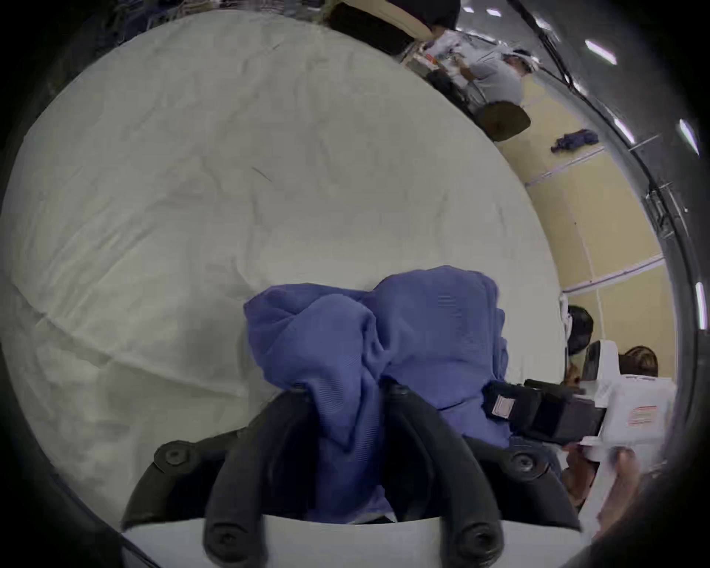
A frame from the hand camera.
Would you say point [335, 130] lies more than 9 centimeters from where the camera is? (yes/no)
Yes.
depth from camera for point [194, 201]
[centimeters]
Roughly 10.8 centimeters.
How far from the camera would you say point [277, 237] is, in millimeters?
Roughly 131 millimeters.
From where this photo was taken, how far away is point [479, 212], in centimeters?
Roughly 32.0 centimeters.
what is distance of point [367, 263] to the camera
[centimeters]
Roughly 16.1 centimeters.
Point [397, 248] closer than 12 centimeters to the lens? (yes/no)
No.
